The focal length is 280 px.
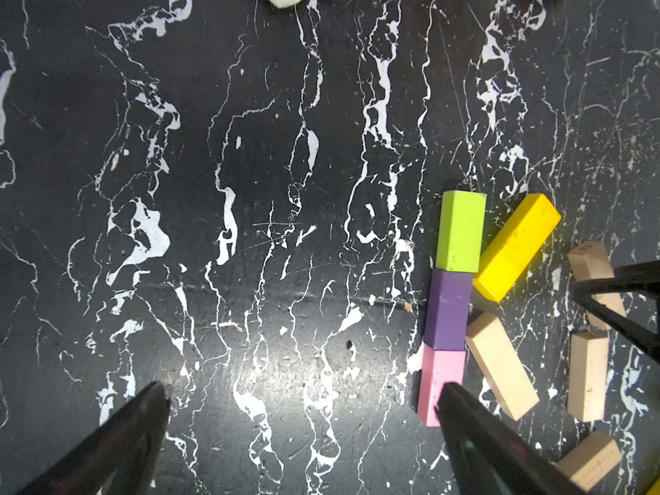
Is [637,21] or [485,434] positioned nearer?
[485,434]

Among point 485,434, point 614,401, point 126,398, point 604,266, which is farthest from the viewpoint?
point 614,401

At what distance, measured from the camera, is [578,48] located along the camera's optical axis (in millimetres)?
264

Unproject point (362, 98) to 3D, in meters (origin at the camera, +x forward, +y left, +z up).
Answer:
(0.215, -0.024, 0.108)

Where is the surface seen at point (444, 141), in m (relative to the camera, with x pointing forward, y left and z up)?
(0.237, -0.094, 0.082)

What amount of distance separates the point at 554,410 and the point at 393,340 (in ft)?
0.620

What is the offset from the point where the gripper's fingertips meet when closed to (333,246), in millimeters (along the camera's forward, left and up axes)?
(123, -9, 50)

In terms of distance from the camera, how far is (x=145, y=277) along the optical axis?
0.605ft

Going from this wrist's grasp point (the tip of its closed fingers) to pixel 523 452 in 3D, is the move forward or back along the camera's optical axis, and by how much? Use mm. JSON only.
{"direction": "back", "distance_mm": 28}

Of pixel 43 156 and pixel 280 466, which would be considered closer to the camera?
pixel 43 156

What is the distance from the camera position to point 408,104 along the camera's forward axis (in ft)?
0.740

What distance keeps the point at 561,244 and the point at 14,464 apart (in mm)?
463

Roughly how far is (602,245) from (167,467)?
40.4cm

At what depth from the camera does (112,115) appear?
17.1cm

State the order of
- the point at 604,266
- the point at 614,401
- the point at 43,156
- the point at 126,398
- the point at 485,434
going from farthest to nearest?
1. the point at 614,401
2. the point at 604,266
3. the point at 126,398
4. the point at 43,156
5. the point at 485,434

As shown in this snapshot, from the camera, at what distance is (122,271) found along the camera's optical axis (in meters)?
0.180

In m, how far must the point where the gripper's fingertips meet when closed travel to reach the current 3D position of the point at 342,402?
0.154

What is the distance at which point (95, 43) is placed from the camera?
16.5 cm

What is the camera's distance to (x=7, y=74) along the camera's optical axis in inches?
6.06

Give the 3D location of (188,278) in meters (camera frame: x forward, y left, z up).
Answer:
(0.192, 0.102, -0.021)

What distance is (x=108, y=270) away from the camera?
0.583ft

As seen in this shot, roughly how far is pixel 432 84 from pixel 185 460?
1.098ft

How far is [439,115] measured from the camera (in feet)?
0.766

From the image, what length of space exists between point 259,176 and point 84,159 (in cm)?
11.4

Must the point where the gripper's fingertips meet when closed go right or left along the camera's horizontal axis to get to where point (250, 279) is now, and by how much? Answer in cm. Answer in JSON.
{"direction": "left", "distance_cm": 5.2}

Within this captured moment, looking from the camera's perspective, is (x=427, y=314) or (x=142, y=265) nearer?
(x=142, y=265)

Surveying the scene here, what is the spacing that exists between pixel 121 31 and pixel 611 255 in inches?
17.84
